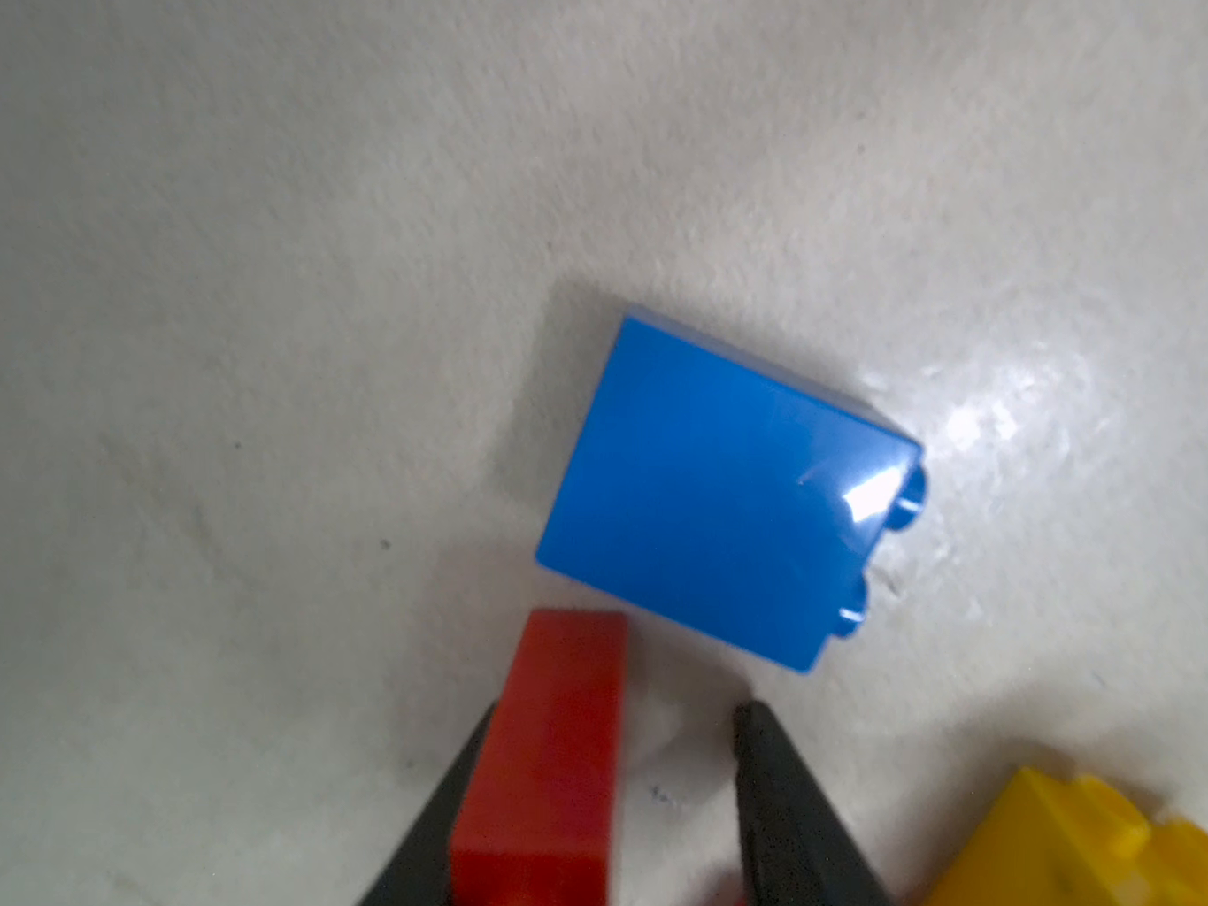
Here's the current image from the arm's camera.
[request] Sweeping your eyes across this photo in one direction, from which side, left or right, should you start so that the red lego near (534,827) is seen before the blue lego near (735,485)?
1. right
2. left
[reply] 2.
[request] Knock the blue lego near (735,485) into the red lego near (534,827): which way does the red lego near (534,827) go on camera, right or left?
1. left
2. right
[reply] 1.
